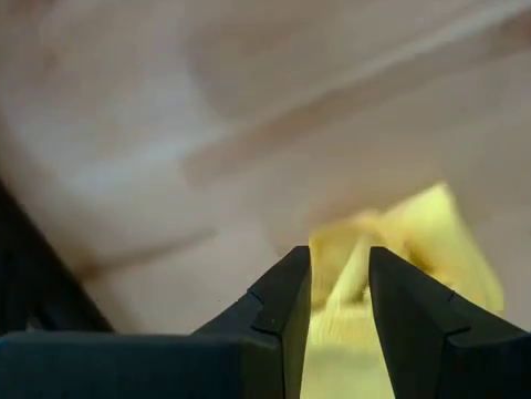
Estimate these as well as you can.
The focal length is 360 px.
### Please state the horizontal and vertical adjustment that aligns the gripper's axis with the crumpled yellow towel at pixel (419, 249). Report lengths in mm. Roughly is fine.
You'd move 39 millimeters to the right and 21 millimeters down.

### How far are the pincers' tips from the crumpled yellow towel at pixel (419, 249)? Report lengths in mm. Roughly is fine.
68 millimeters from the fingertips.

